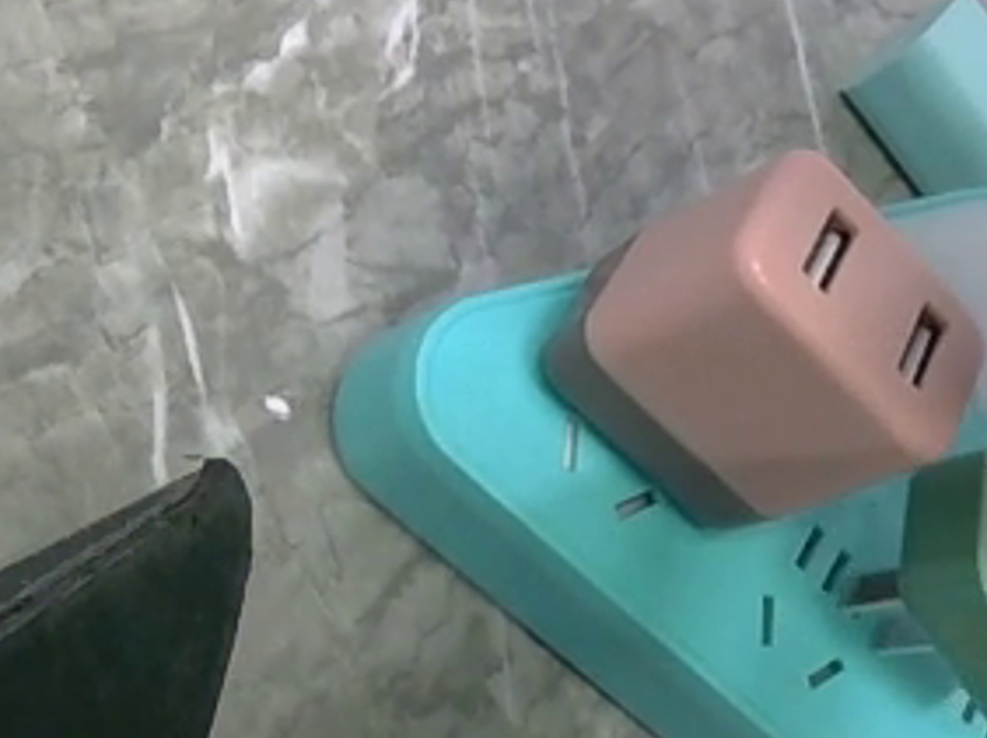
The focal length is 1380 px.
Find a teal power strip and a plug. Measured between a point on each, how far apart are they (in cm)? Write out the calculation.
Teal power strip: pixel (722, 638), depth ≈ 20.3 cm
Plug: pixel (768, 348), depth ≈ 16.5 cm
Difference in the image plane ≈ 4.3 cm
Depth difference = 20.3 - 16.5 = 3.8 cm
Distance = √(difference in the image plane² + depth difference²) = √(4.3² + 3.8²) = 5.7 cm
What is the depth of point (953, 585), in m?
0.183
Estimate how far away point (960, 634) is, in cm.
18.7
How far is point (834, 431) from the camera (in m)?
0.172
